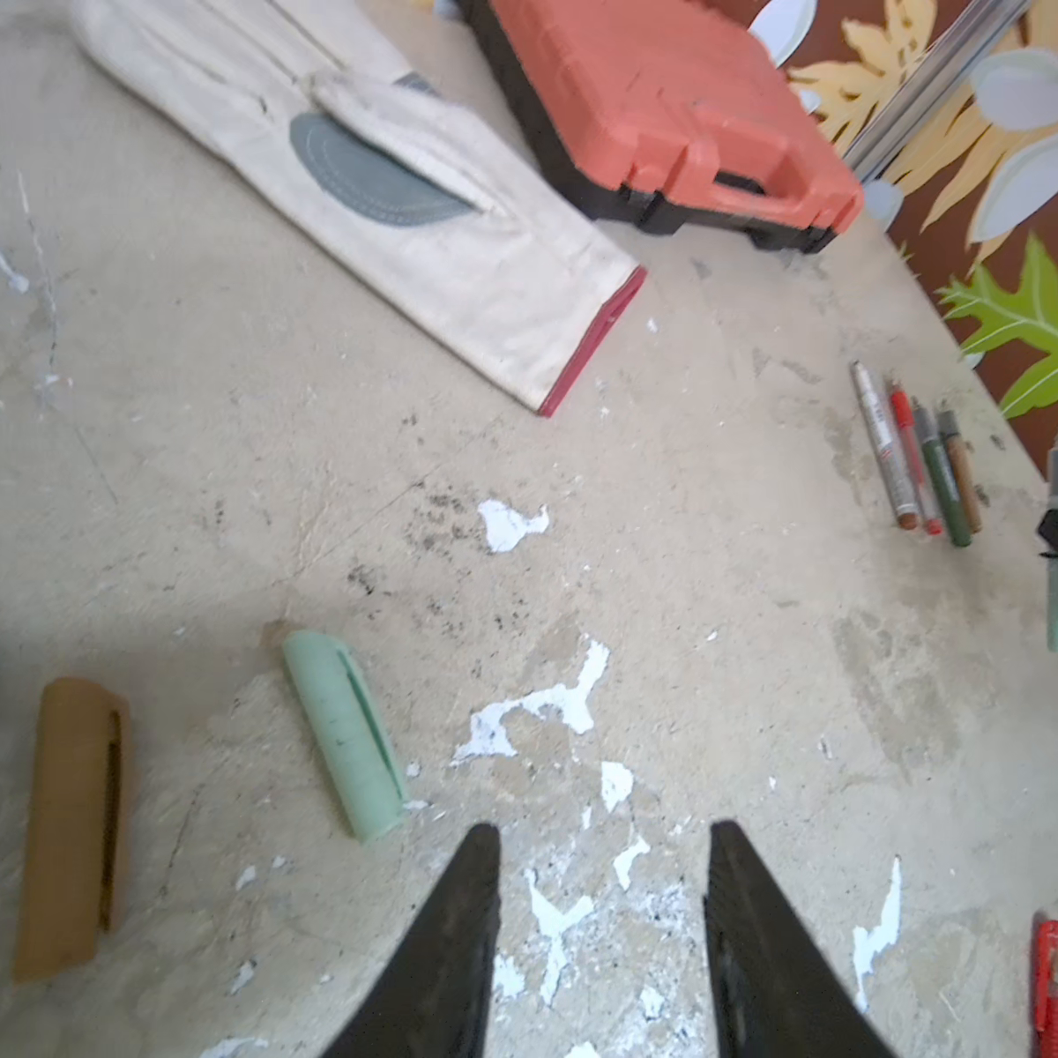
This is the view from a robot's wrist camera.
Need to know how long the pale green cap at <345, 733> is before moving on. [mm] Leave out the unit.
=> 57
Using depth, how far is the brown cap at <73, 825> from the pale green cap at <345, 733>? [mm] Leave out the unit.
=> 57
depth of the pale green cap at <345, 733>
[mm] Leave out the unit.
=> 162
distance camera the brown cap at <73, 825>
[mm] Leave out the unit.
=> 130
